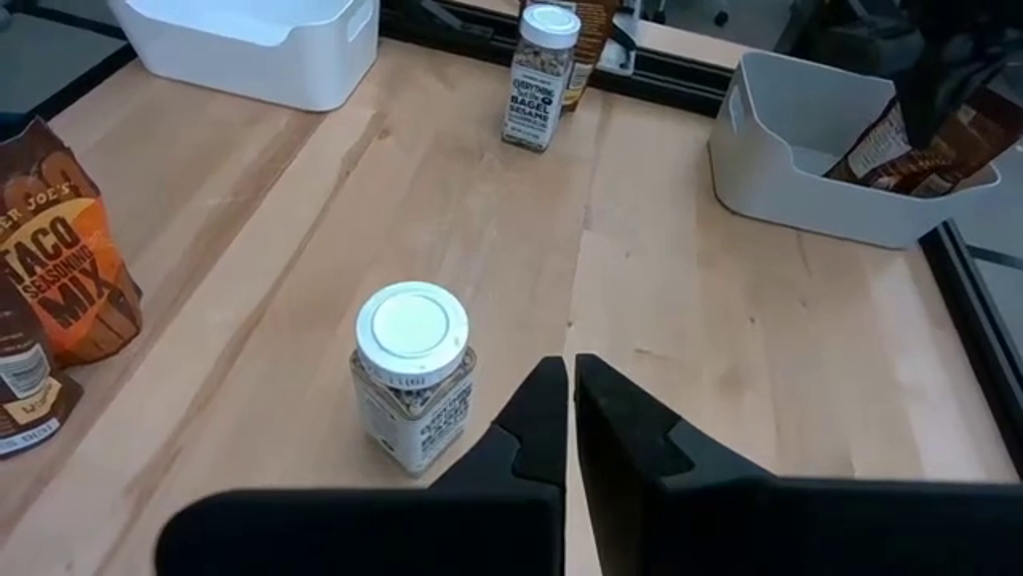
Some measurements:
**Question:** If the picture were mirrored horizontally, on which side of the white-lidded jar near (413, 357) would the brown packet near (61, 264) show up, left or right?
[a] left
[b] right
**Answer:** [b] right

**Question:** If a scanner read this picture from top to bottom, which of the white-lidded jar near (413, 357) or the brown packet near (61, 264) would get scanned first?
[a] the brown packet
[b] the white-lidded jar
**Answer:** [a] the brown packet

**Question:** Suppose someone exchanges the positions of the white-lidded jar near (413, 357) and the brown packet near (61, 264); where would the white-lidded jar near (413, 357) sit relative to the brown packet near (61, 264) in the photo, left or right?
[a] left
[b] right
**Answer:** [a] left

